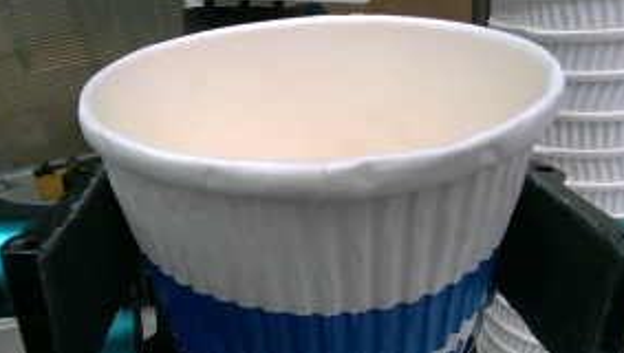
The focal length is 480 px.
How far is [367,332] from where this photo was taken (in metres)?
0.067

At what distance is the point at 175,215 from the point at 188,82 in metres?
0.043

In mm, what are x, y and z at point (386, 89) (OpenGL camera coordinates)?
(15, 18, -104)

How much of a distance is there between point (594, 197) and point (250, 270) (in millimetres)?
182

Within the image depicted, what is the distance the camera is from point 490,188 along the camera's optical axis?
0.210ft

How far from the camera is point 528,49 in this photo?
8.2 cm

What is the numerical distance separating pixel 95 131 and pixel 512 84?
67 millimetres

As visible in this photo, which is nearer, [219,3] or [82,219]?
[82,219]

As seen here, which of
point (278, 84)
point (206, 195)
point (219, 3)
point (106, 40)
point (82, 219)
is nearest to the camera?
point (206, 195)

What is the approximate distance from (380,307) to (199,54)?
0.064 m

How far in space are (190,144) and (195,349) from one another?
0.130ft

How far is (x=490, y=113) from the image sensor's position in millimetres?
89

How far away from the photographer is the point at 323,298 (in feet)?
0.206

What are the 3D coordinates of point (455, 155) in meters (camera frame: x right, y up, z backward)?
(0.016, 0.002, -0.056)

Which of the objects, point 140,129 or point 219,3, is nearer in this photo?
point 140,129

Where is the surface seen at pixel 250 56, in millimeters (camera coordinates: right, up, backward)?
(-13, 26, -104)

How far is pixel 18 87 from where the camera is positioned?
90.83 inches

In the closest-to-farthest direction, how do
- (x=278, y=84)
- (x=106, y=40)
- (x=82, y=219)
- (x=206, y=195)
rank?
(x=206, y=195) < (x=82, y=219) < (x=278, y=84) < (x=106, y=40)

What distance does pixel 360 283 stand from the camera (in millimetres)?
62

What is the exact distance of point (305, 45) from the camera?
0.345 ft

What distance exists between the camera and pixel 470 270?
0.234 feet

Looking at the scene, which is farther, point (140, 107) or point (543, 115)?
point (140, 107)

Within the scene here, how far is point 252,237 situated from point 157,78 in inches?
1.91
